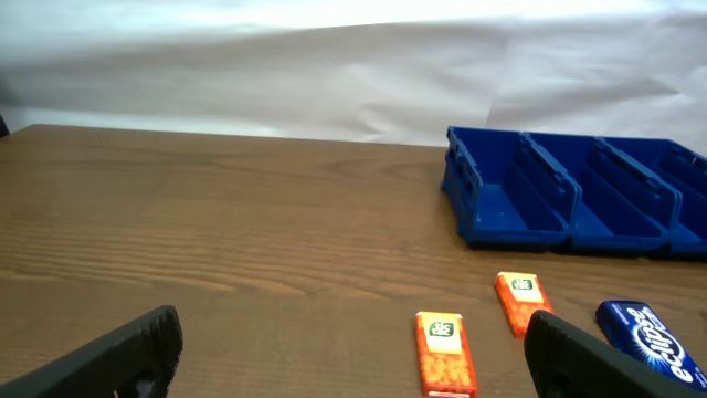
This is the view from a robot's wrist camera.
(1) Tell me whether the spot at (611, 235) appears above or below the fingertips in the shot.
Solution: above
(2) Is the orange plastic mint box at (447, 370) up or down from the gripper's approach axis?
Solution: down
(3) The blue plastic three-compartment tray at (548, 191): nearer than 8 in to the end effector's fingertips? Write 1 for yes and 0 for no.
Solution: 0
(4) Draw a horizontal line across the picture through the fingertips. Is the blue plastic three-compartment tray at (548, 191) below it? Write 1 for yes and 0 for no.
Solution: 0
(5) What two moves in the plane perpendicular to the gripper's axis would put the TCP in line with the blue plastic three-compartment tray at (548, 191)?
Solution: right: 202 mm, down: 91 mm
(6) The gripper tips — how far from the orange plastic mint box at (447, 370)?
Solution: 196 mm
